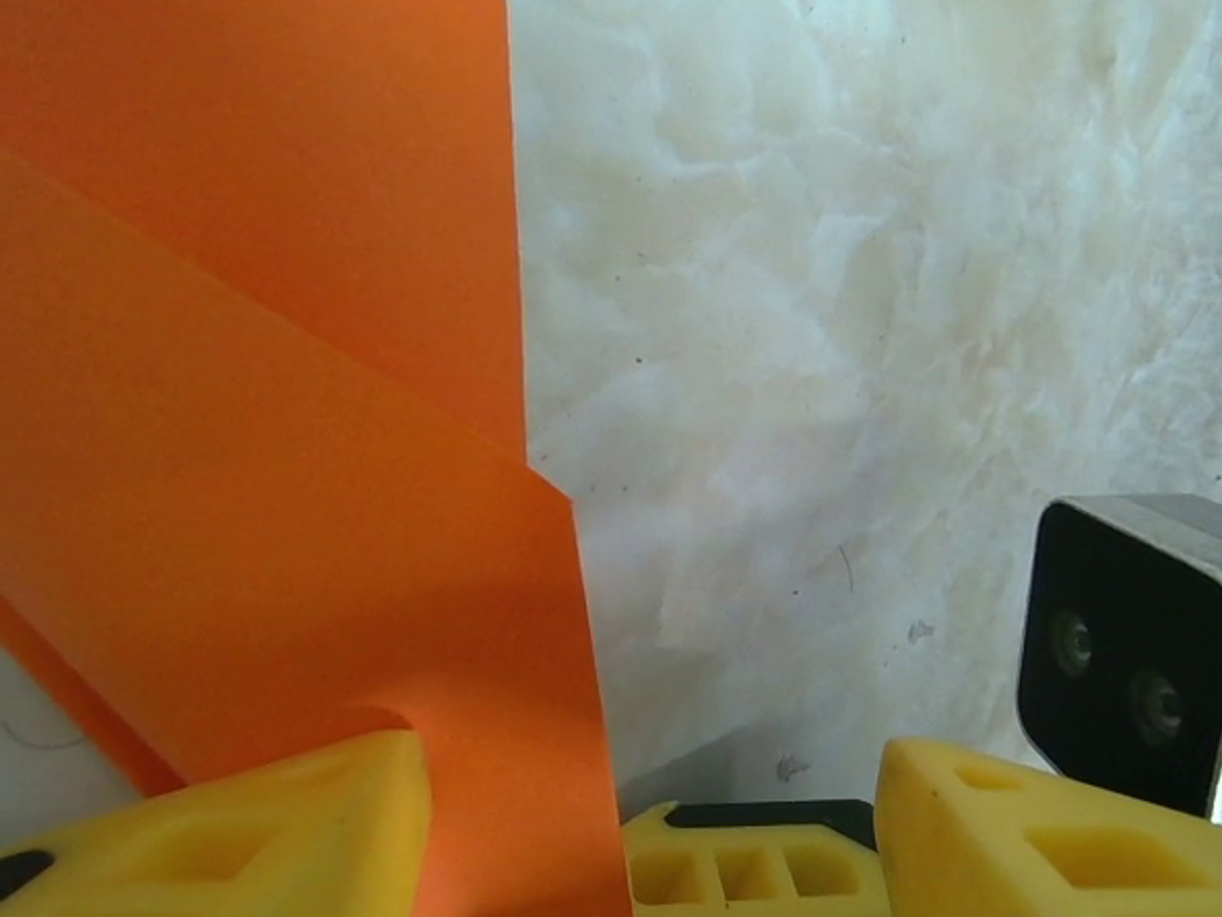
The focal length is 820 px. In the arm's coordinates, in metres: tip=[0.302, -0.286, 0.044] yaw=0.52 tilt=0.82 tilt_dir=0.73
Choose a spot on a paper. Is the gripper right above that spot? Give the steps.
Paper: pixel (248, 492)
Where the gripper would land: (604, 744)
Error right in the picture ≈ -0.032 m
Error up in the picture ≈ 0.035 m
Picture right, in the arm's axes = (cos(yaw), sin(yaw)) = (cos(0.52), sin(0.52)) = (0.868, 0.497)
Picture up, in the arm's axes = (-sin(yaw), cos(yaw)) = (-0.497, 0.868)
Move = error right · picture right + error up · picture up = -0.032 · (0.868, 0.497) + 0.035 · (-0.497, 0.868) = (-0.045, 0.014) m
Goal = tip + move = (0.302, -0.286) + (-0.045, 0.014) = (0.257, -0.272) m
Length of the move = √((-0.045)² + 0.014²) = 0.047 m
Lined up (within 0.02 m)? 0.047 ≥ 0.02, so no
